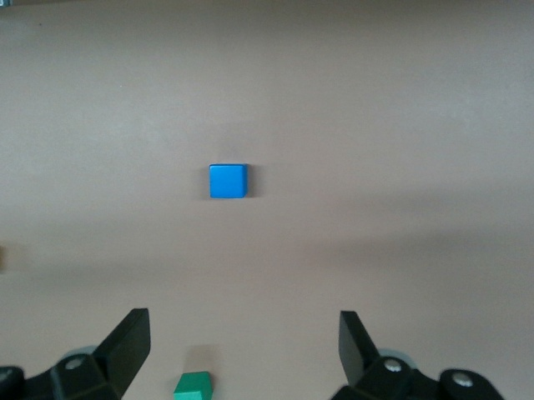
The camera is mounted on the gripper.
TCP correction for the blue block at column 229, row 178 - Left by 44 millimeters, up by 57 millimeters
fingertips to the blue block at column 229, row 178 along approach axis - 310 millimeters
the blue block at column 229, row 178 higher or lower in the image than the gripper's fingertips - Higher
